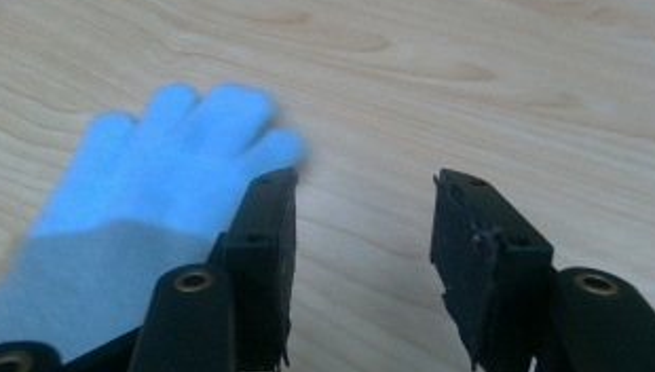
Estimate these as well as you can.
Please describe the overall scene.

A glove, bright blue towards the fingertips and greyer below, rests on a pale surface with a wood-grain pattern. Two black gripper jaws extend into view from the bottom of the image, with an open gap between them. The glove lies on the left, partly hidden behind the left jaw, while the surface on the right is otherwise clear.

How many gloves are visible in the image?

There is one glove visible.

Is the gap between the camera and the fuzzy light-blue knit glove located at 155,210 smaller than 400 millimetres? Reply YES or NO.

YES

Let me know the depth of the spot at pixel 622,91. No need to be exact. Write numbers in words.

one hundred ninety-eight millimetres

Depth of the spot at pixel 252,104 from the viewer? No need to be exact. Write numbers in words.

one hundred eighty-seven millimetres

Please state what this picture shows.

The picture shows a blue and grey glove lying on a light wood-grain surface, with the two black jaws of a gripper in the foreground.

